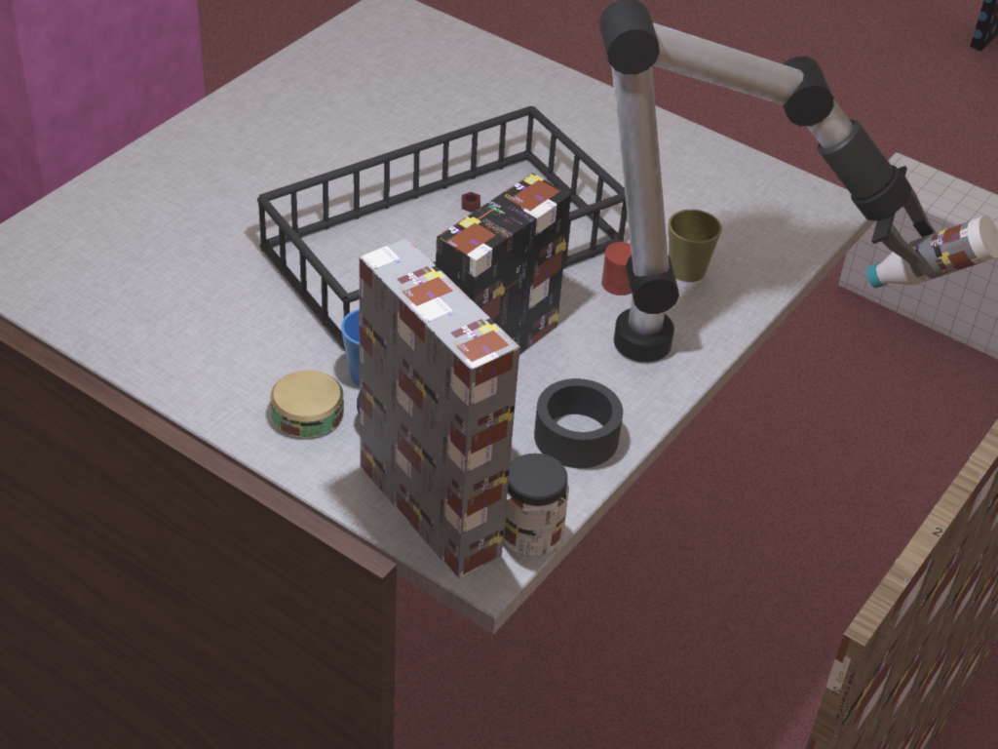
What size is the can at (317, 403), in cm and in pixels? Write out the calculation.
Actual span ≈ 8.3 cm
Endpoints: (271, 403), (343, 403)
Span in the image = 343 - 271 = 72 px
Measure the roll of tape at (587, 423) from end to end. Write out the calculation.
Actual span ≈ 9.8 cm
Endpoints: (535, 418), (620, 427)
Span in the image = √((620 - 535)² + (427 - 418)²) = 85 px
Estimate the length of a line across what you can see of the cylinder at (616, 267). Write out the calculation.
Actual span ≈ 6.7 cm
Endpoints: (616, 243), (616, 295)
Span in the image = 295 - 243 = 52 px
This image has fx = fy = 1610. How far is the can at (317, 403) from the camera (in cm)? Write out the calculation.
Distance = focal length · actual span / span in the image = 1610 · 8.3 / 72 = 185.6 cm
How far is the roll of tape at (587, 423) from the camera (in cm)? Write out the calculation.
Distance = focal length · actual span / span in the image = 1610 · 9.8 / 85 = 185.6 cm
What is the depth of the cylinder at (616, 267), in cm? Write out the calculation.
Distance = focal length · actual span / span in the image = 1610 · 6.7 / 52 = 207.4 cm
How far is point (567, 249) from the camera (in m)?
2.095
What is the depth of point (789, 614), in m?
2.612
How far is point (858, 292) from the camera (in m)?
3.199
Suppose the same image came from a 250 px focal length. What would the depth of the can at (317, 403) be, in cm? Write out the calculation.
Distance = focal length · actual span / span in the image = 250 · 8.3 / 72 = 28.8 cm
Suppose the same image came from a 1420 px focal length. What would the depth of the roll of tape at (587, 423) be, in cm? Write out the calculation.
Distance = focal length · actual span / span in the image = 1420 · 9.8 / 85 = 163.7 cm
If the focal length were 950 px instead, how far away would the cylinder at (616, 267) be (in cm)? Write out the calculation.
Distance = focal length · actual span / span in the image = 950 · 6.7 / 52 = 122.4 cm
